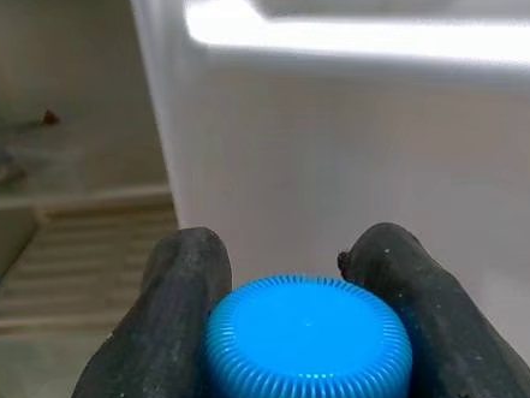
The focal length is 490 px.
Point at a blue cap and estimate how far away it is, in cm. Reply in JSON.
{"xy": [308, 355], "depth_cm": 6.4}
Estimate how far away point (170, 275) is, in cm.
7.6
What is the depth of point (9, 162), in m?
0.525
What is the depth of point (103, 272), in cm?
63.2
